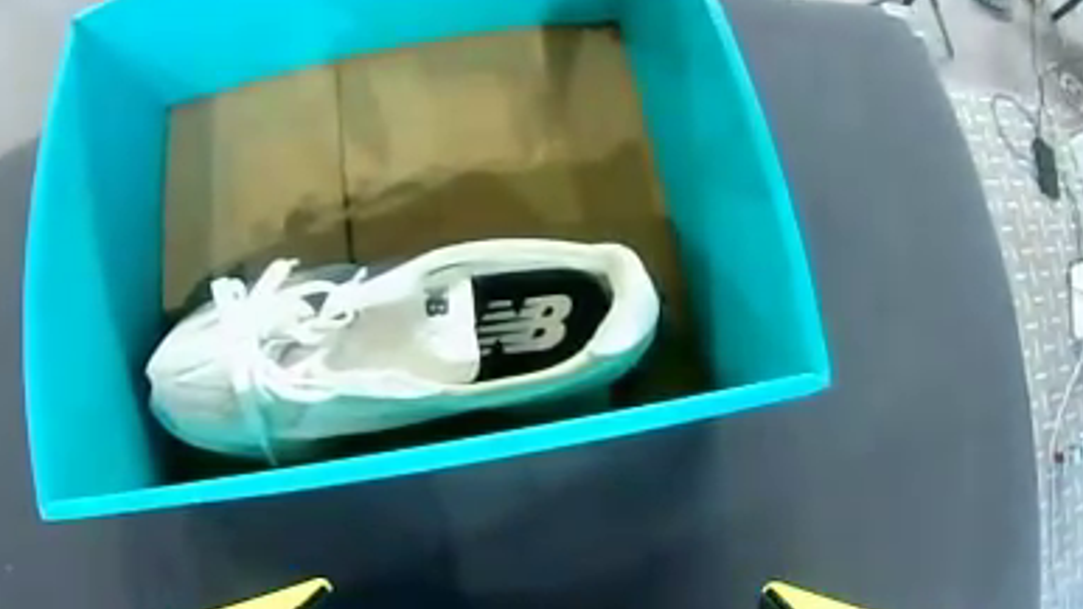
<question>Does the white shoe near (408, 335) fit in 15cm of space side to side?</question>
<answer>Yes.</answer>
